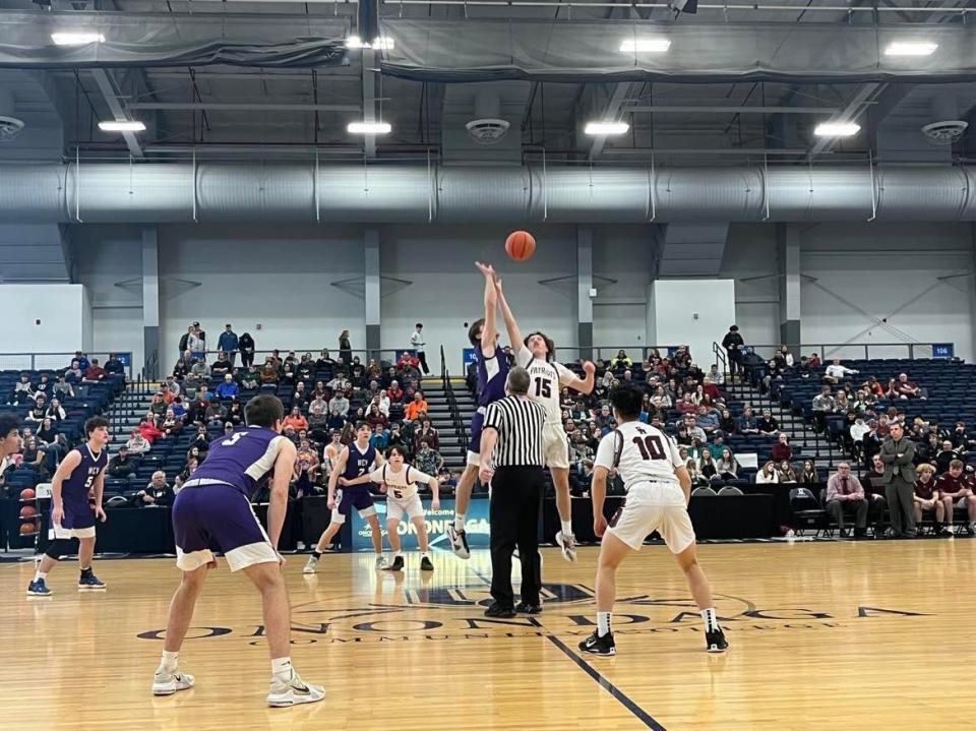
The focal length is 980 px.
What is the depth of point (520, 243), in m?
9.391
